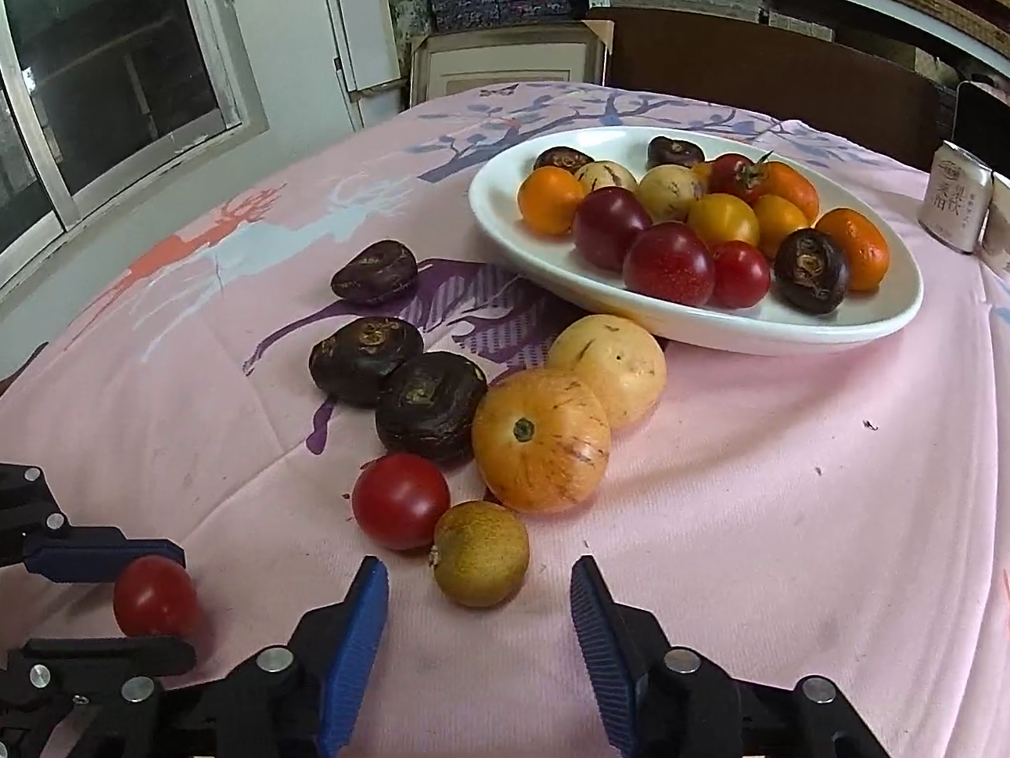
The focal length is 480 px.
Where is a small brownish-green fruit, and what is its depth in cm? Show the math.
Pixel: (480, 540)
Edge pixels: (479, 500), (479, 610)
Size in pixels = 610 - 500 = 110 px
Actual size ≈ 3.0 cm
Distance = focal length * actual size / size in pixels = 480 * 3.0 / 110 = 13.1 cm
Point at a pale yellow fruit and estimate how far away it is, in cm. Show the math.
Pixel: (609, 368)
Edge pixels: (571, 325), (655, 402)
Size in pixels = sqrt((655 - 571)^2 + (402 - 325)^2) = 114 px
Actual size ≈ 3.8 cm
Distance = focal length * actual size / size in pixels = 480 * 3.8 / 114 = 16.0 cm
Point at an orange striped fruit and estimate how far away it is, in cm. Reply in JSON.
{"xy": [541, 440], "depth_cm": 13.2}
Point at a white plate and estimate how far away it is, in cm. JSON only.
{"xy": [753, 333], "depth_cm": 14.1}
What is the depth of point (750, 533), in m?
0.133
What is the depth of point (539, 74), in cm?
99.7
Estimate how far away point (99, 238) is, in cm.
82.2
